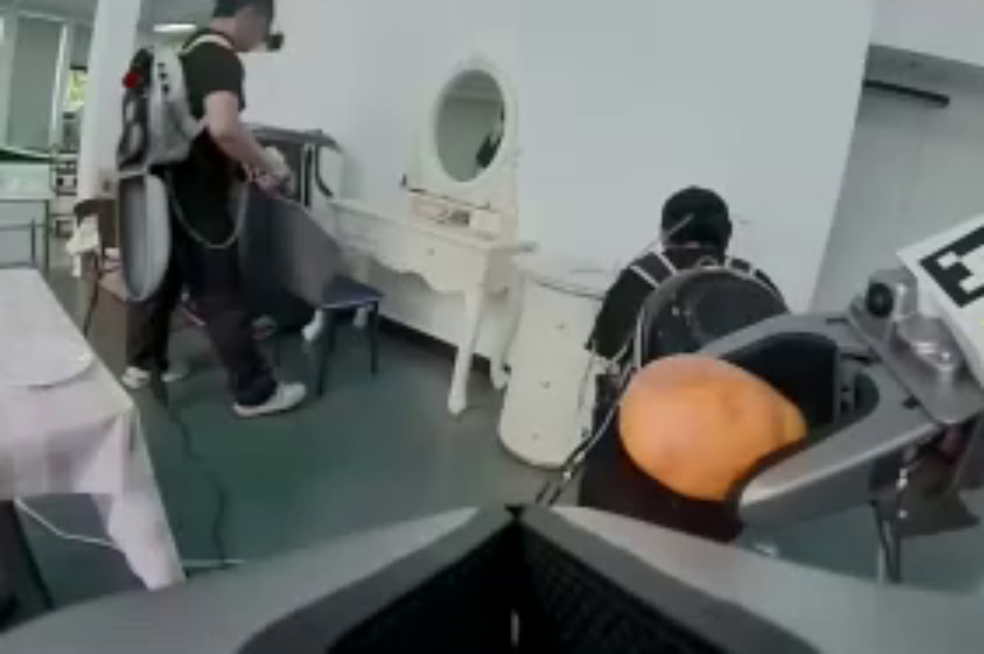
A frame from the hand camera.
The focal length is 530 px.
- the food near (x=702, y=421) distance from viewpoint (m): 0.20
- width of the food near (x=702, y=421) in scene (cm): 6
